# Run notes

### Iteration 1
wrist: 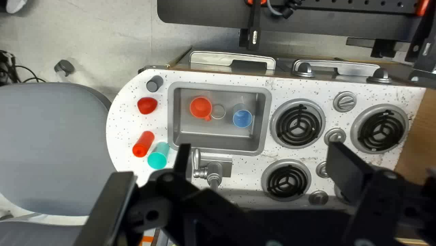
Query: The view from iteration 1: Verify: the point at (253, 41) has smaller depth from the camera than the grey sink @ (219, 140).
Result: yes

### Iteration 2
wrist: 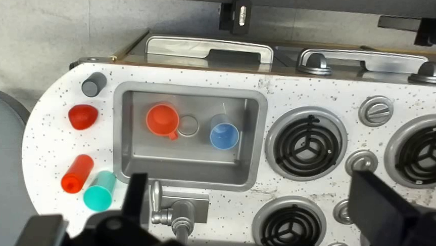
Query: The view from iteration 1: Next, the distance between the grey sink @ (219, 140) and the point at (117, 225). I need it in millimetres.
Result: 617

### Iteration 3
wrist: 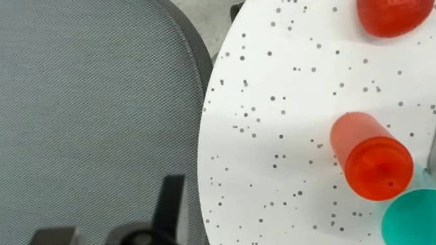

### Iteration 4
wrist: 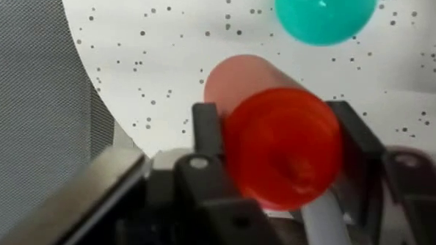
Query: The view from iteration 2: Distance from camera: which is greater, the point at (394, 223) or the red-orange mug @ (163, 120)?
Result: red-orange mug @ (163, 120)
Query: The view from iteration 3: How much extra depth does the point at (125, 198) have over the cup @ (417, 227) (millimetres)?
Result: 220
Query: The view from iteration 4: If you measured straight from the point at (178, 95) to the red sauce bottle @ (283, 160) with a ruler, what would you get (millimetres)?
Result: 204
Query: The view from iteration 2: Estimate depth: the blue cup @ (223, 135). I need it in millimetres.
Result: 638
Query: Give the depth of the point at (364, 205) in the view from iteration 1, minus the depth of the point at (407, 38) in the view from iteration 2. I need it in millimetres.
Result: -1028
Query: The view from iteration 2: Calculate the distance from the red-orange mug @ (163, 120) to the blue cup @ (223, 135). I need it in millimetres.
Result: 111
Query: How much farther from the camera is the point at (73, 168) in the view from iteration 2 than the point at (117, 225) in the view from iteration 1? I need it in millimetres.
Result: 495
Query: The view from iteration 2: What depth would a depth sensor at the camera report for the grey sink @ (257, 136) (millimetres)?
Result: 634
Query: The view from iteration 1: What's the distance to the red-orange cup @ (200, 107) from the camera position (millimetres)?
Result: 661
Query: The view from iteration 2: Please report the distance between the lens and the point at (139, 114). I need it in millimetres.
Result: 672
